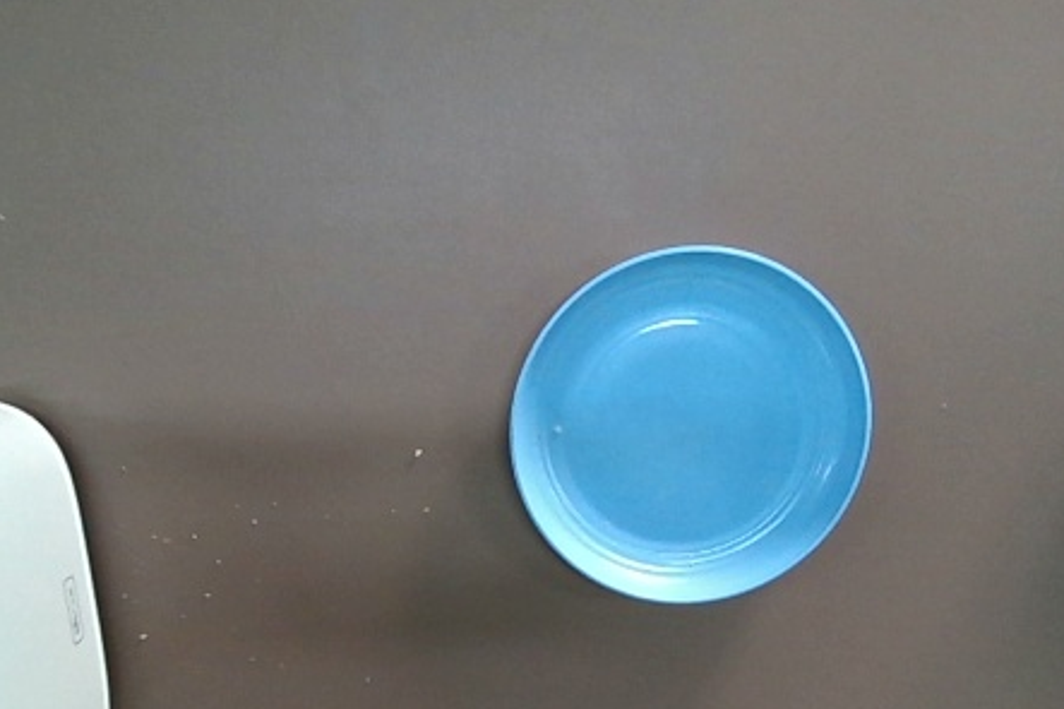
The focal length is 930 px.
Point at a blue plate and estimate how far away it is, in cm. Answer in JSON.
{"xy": [692, 400], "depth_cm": 52.0}
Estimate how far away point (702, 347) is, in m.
0.513
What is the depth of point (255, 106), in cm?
48.7
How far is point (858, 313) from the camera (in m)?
0.518
